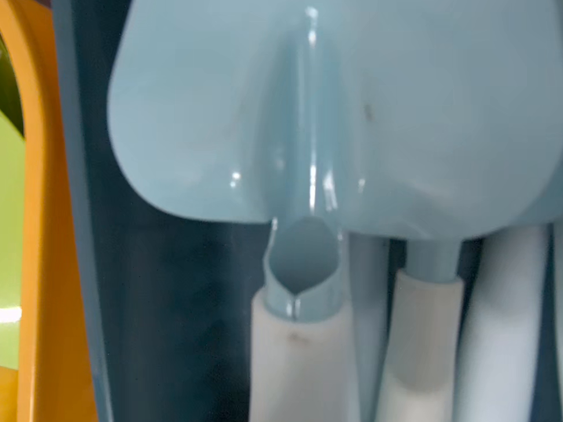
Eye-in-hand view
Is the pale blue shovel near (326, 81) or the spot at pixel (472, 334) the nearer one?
pale blue shovel near (326, 81)

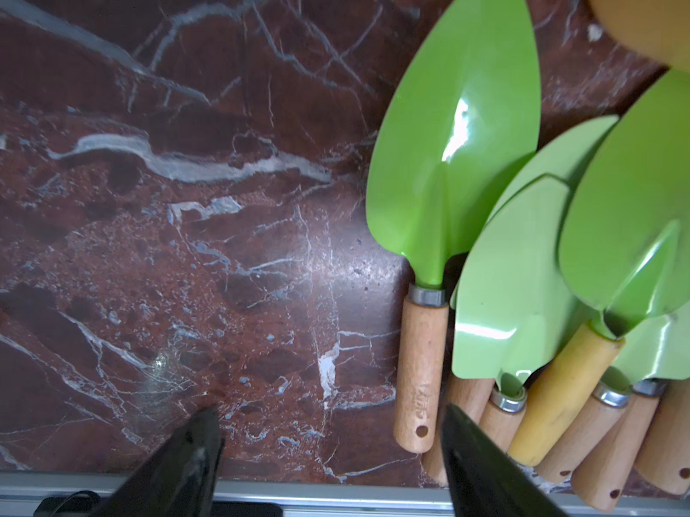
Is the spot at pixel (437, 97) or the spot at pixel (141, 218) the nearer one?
spot at pixel (437, 97)

